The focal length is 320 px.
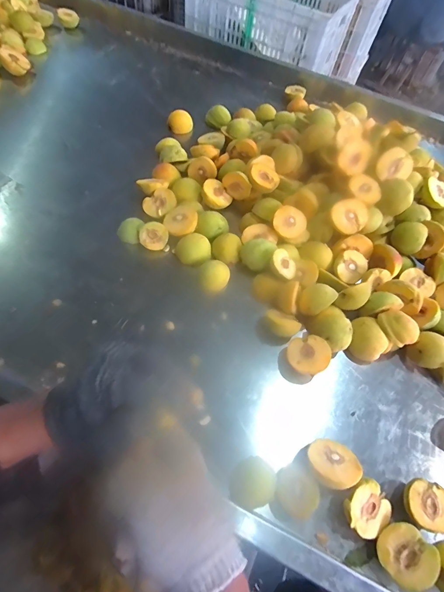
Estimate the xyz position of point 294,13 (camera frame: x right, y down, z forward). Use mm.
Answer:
(221, -859, 963)

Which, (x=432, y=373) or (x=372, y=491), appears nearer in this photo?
(x=372, y=491)

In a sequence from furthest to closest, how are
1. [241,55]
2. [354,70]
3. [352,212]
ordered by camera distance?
[354,70]
[241,55]
[352,212]

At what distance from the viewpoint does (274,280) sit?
1.727 ft

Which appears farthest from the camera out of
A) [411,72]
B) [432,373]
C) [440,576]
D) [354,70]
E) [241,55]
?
[411,72]

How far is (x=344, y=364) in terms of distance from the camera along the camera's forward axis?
497 millimetres

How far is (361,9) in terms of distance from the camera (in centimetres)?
111.5

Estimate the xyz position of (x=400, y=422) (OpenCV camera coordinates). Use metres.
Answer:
(0.254, 0.180, 0.452)

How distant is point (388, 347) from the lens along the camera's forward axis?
49.4cm

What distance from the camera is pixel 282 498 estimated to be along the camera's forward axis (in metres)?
0.362

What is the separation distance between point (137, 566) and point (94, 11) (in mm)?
1417

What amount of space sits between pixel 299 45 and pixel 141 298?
39.86 inches

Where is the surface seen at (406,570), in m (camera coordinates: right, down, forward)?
(0.200, 0.296, 0.342)

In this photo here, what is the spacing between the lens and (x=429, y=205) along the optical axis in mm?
603

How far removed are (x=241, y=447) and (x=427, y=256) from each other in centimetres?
47.7

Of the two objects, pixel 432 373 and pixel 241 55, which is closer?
pixel 432 373

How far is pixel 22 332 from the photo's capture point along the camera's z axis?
1.523 ft

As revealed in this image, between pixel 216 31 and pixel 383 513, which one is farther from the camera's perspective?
pixel 216 31

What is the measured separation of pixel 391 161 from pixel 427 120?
19.59 inches

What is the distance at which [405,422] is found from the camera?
0.454 meters

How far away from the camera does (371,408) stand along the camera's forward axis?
460 millimetres

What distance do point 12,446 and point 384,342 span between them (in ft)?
1.552

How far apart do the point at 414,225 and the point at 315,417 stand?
39.1 cm
